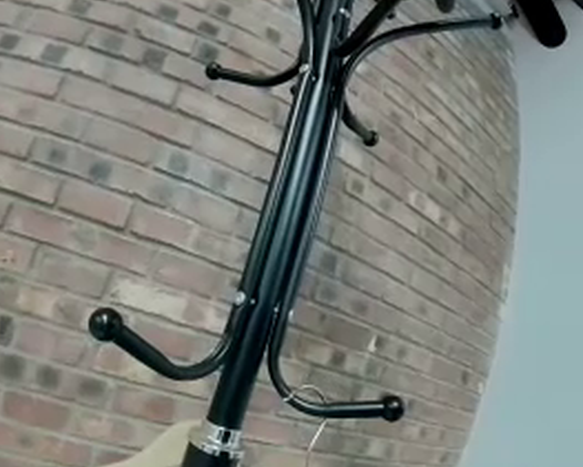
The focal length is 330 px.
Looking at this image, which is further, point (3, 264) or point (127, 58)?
point (127, 58)

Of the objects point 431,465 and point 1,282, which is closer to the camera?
point 1,282

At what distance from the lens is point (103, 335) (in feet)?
0.560

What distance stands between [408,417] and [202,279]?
630 mm

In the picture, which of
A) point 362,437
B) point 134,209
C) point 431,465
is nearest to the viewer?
point 134,209

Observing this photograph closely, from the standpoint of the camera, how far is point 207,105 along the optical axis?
60.6cm

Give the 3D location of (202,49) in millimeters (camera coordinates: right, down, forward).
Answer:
(-151, -360, 622)

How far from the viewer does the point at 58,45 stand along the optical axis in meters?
0.487

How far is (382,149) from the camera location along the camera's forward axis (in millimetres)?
812

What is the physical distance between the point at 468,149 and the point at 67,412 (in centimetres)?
119.8

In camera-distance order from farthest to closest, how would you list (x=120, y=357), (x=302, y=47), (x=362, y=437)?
(x=362, y=437), (x=120, y=357), (x=302, y=47)

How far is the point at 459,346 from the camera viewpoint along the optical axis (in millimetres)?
895

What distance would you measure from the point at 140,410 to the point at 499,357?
1.053 meters

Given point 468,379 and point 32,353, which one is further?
point 468,379

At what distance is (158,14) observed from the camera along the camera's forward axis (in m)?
0.590

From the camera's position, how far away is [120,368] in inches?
17.94

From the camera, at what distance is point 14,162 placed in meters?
0.423

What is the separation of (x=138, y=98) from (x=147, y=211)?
20.5 centimetres

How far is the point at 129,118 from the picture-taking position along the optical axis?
53.0cm

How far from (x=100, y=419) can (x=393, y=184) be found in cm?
78.2

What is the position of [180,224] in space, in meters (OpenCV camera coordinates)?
(-0.182, -0.020, 0.546)

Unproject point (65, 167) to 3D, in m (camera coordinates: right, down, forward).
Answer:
(-0.347, -0.124, 0.464)

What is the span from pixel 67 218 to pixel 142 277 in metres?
0.156
